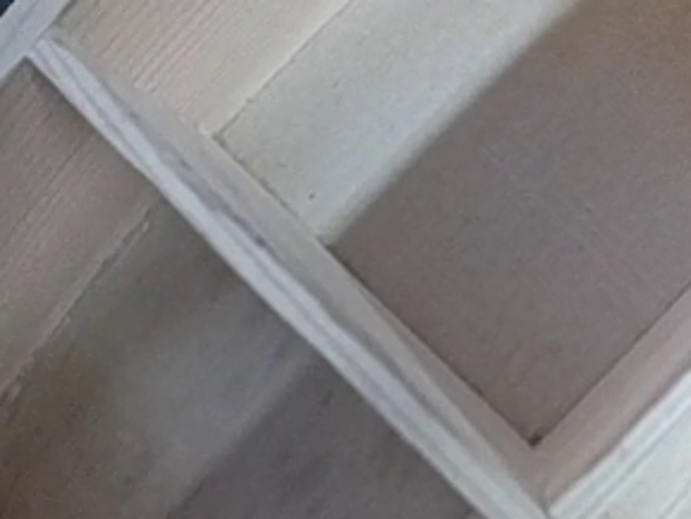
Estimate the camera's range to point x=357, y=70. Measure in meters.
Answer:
Roughly 0.128 m from the viewpoint.
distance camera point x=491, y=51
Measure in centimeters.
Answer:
The camera is 12.4 cm from point x=491, y=51.
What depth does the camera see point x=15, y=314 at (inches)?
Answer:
Roughly 4.8 in from the viewpoint.
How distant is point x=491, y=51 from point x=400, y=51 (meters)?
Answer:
~0.014 m
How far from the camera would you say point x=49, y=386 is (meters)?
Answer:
Roughly 0.134 m.
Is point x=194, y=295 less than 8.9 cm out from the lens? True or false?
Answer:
False
